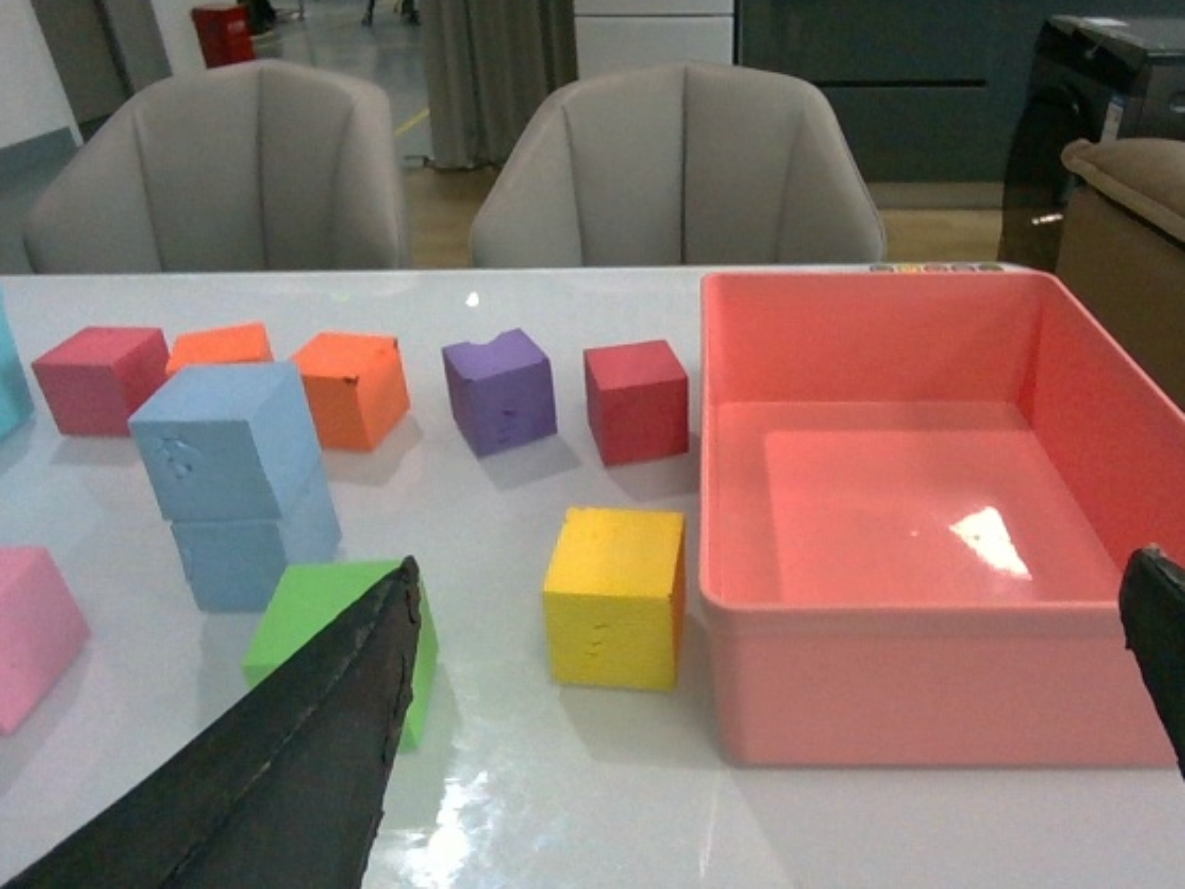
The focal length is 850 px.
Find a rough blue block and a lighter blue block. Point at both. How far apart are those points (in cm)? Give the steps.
Rough blue block: at (228, 443), depth: about 40.4 cm
Lighter blue block: at (232, 560), depth: about 44.0 cm
Offset in the image plane: about 6.6 cm
Depth offset = 44.0 - 40.4 = 3.6 cm
Distance = sqrt(offset in the image plane^2 + depth offset^2) = sqrt(6.6^2 + 3.6^2) = 7.5 cm
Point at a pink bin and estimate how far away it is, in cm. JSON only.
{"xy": [943, 462], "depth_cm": 56.6}
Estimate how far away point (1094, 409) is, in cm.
51.1
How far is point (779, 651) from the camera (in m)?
0.328
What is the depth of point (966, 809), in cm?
35.7
